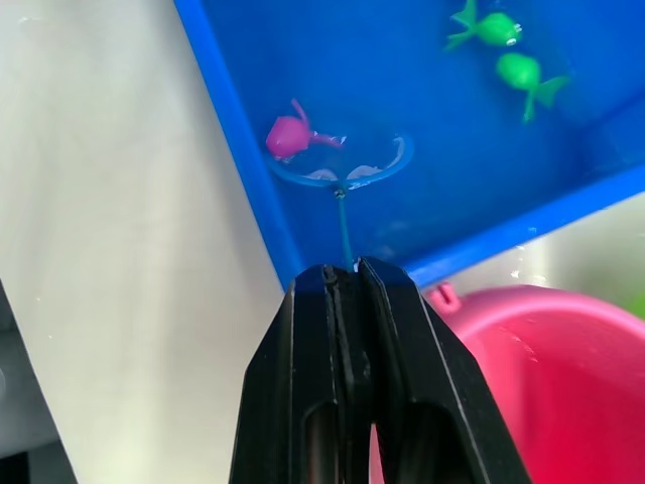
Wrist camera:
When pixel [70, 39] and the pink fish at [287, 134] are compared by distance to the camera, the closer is the pink fish at [287, 134].
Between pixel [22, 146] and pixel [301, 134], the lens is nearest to pixel [301, 134].
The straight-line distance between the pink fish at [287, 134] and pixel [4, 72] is 7.2 in.
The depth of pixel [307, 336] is 2.5 in.
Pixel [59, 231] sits 8.5 in from the camera.
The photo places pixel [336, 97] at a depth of 8.3 in.
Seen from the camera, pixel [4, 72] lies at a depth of 9.1 in.
